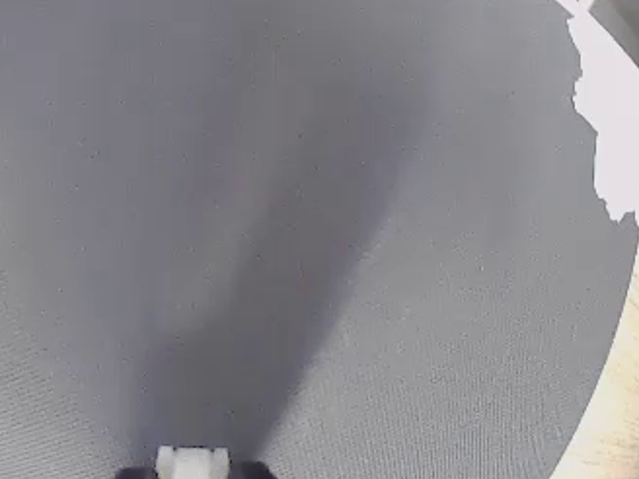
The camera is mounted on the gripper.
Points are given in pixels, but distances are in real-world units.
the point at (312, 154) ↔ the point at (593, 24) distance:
96 mm
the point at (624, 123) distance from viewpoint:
113 mm
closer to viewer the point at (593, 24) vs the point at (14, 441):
The point at (14, 441)
